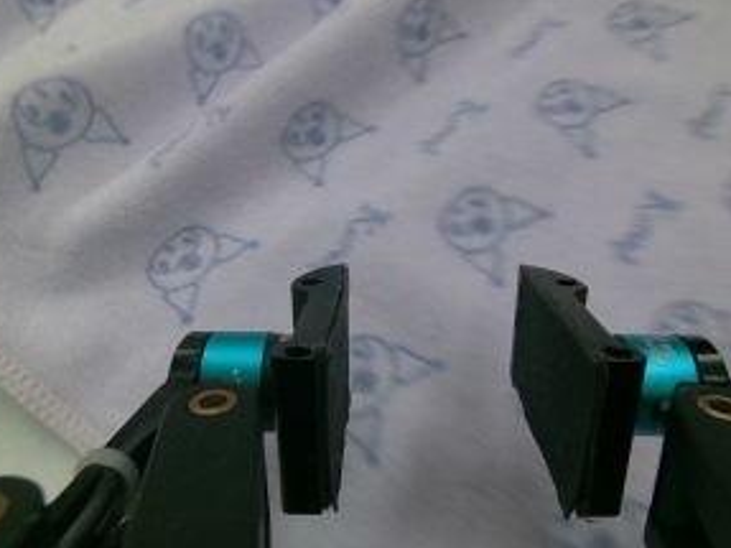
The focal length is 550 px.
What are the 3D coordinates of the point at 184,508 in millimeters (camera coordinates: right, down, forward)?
(-18, 23, 54)

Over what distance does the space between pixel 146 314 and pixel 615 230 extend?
126 millimetres

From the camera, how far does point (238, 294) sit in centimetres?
12.9

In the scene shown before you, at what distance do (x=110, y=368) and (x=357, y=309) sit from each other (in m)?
0.057

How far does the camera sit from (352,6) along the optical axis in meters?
0.200

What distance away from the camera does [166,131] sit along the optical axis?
183 millimetres

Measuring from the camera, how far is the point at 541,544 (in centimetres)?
10.6

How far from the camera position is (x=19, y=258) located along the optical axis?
0.158 meters

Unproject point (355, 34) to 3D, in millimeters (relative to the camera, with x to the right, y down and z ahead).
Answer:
(-3, -83, 192)

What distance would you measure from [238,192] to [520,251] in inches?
3.15

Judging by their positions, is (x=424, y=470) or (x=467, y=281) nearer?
(x=424, y=470)

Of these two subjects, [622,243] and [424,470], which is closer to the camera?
[424,470]

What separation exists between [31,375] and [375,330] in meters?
0.087

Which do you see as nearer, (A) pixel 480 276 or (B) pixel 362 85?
(A) pixel 480 276

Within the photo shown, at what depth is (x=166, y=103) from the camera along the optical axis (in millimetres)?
189

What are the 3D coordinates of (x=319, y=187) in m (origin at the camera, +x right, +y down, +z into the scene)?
(-0.013, -0.025, 0.162)

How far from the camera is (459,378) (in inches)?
4.61

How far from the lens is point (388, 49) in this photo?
194 mm

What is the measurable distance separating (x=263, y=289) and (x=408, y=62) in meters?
0.108

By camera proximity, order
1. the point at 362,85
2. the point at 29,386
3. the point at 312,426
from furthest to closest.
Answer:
1. the point at 362,85
2. the point at 29,386
3. the point at 312,426

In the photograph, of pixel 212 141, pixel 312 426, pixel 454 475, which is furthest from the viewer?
pixel 212 141

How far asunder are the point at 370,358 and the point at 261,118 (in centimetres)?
8.9

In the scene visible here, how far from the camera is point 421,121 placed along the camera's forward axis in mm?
186
